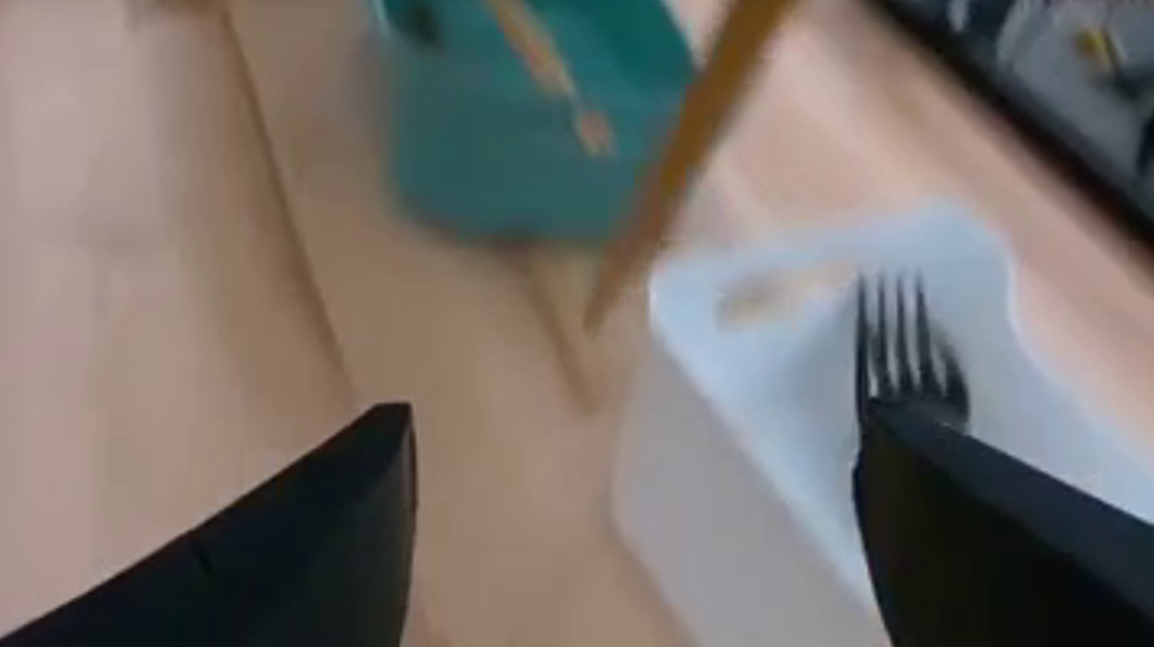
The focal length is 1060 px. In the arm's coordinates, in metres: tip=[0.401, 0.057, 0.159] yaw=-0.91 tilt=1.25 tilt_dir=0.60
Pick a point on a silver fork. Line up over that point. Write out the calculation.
Silver fork: pixel (905, 365)
Going straight down, the gripper lands: below the image
Gap right in the image ~ 0.125 m
Gap up in the image ~ 0.160 m
Image right, in the arm's axes = (cos(yaw), sin(yaw)) = (cos(-0.91), sin(-0.91)) = (0.614, -0.790)
Image up, in the arm's axes = (-sin(yaw), cos(yaw)) = (0.790, 0.614)
Move = gap right * image right + gap up * image up = 0.125 * (0.614, -0.790) + 0.160 * (0.790, 0.614) = (0.203, -0.001) m
New position = tip + move = (0.401, 0.057) + (0.203, -0.001) = (0.604, 0.056) m
Length of the move = sqrt(0.203**2 + (-0.001)**2) = 0.203 m
Lined up to begin with (within 0.02 m)? 0.203 >= 0.02, so no
